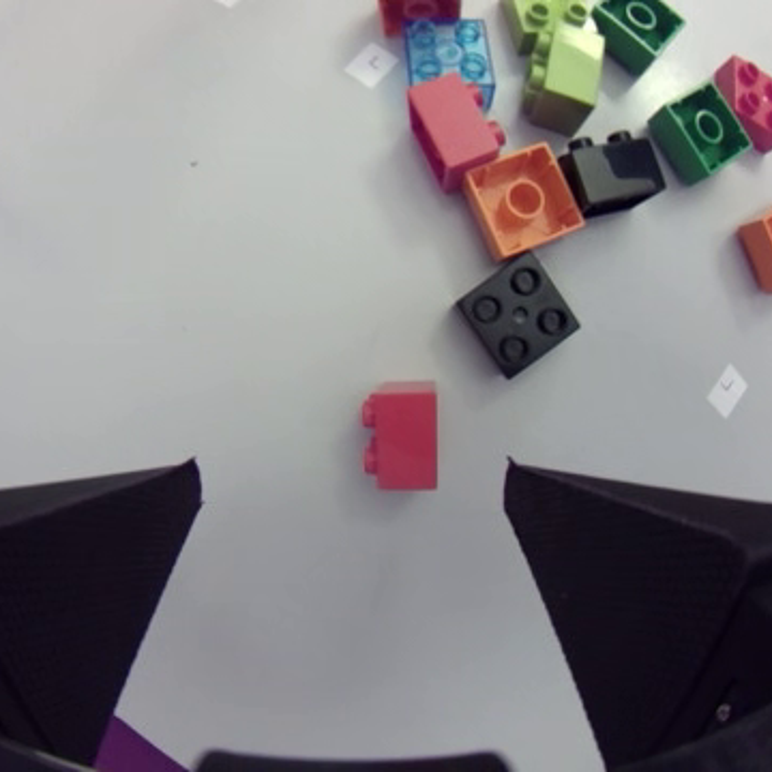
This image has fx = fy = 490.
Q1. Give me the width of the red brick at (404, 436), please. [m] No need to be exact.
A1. approx. 0.02 metres

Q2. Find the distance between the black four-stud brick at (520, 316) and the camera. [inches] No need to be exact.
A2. approx. 6 inches

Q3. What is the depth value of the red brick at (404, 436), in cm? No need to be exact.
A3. approx. 15 centimetres

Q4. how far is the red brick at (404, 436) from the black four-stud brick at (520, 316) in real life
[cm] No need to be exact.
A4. approx. 5 centimetres

